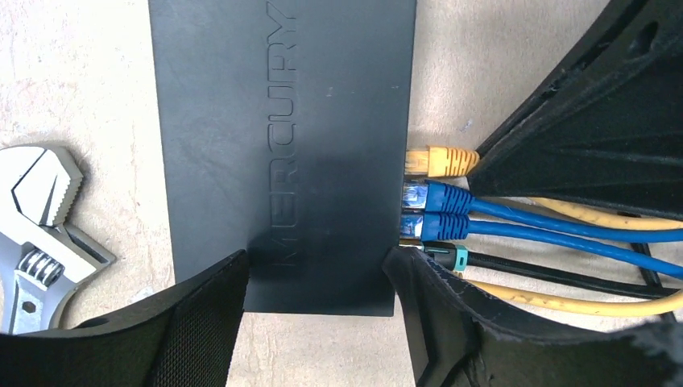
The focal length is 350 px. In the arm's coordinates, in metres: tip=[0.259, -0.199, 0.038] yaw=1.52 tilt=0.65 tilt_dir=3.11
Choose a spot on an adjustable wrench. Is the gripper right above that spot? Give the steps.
Adjustable wrench: pixel (53, 258)
Where the gripper would land: (328, 252)
Offset right in the picture ≈ -0.130 m
Offset up in the picture ≈ -0.009 m
Picture right, in the arm's axes = (cos(yaw), sin(yaw)) = (cos(1.52), sin(1.52)) = (0.051, 0.999)
Picture up, in the arm's axes = (-sin(yaw), cos(yaw)) = (-0.999, 0.051)
Move = offset right × picture right + offset up × picture up = -0.130 × (0.051, 0.999) + (-0.009) × (-0.999, 0.051) = (0.002, -0.130) m
Goal = tip + move = (0.259, -0.199) + (0.002, -0.130) = (0.261, -0.329) m
Distance to move = √(0.002² + (-0.130)²) = 0.130 m
Lined up (within 0.02 m)? 0.130 ≥ 0.02, so no
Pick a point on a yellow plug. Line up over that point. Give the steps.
Yellow plug: pixel (442, 161)
Where the gripper would land: (328, 252)
Offset right in the picture ≈ 0.049 m
Offset up in the picture ≈ 0.039 m
Picture right, in the arm's axes = (cos(yaw), sin(yaw)) = (cos(1.52), sin(1.52)) = (0.051, 0.999)
Picture up, in the arm's axes = (-sin(yaw), cos(yaw)) = (-0.999, 0.051)
Move = offset right × picture right + offset up × picture up = 0.049 × (0.051, 0.999) + 0.039 × (-0.999, 0.051) = (-0.036, 0.051) m
Goal = tip + move = (0.259, -0.199) + (-0.036, 0.051) = (0.223, -0.148) m
Distance to move = √((-0.036)² + 0.051²) = 0.062 m
Lined up to begin with (within 0.02 m)? 0.062 ≥ 0.02, so no
